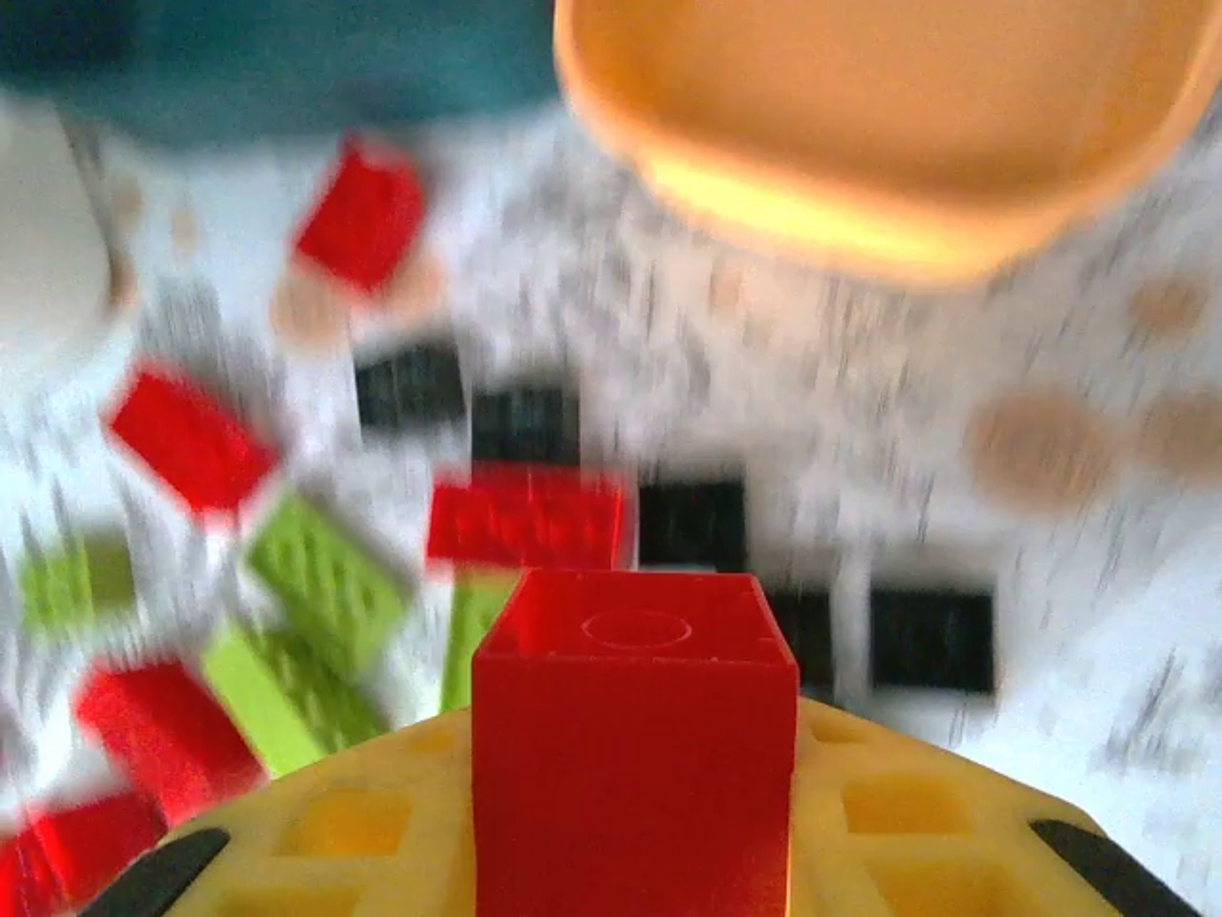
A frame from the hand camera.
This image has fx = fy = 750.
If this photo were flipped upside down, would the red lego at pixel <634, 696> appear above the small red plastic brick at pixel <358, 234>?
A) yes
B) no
A
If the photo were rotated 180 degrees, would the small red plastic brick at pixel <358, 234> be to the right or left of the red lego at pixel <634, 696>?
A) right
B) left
A
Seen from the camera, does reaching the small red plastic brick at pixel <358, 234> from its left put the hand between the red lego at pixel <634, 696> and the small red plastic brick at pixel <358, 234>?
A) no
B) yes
A
